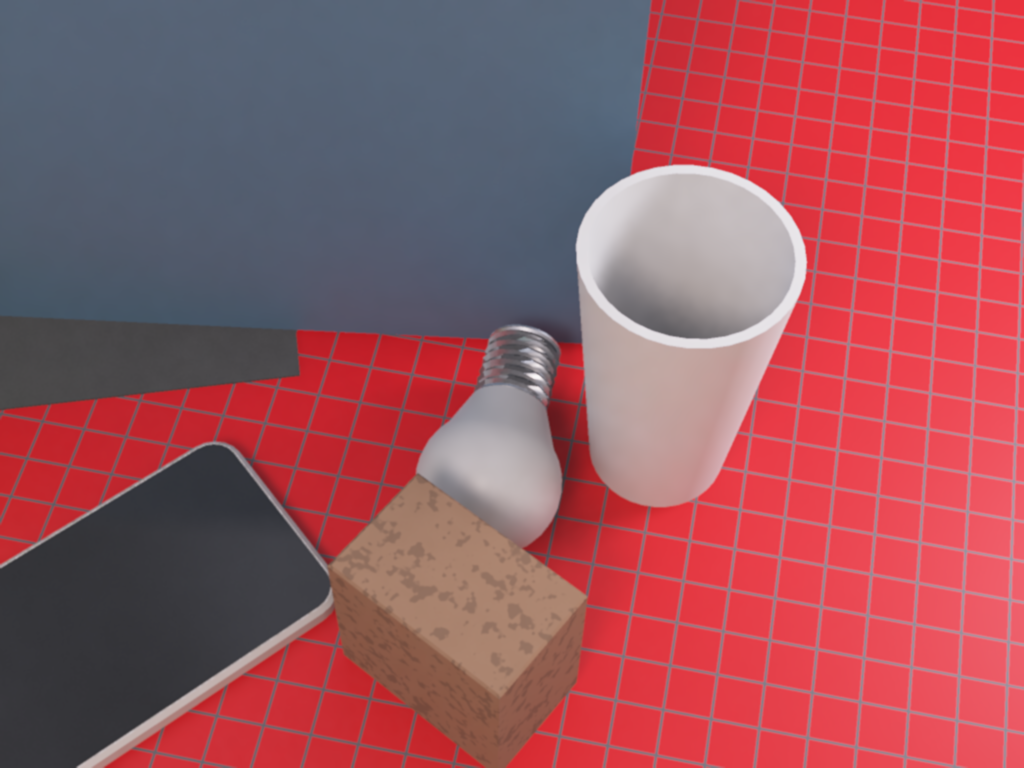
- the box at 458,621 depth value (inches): 17
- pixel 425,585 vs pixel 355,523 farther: pixel 355,523
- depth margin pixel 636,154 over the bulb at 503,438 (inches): 5
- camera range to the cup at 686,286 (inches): 20
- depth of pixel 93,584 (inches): 20
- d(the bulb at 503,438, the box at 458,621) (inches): 3
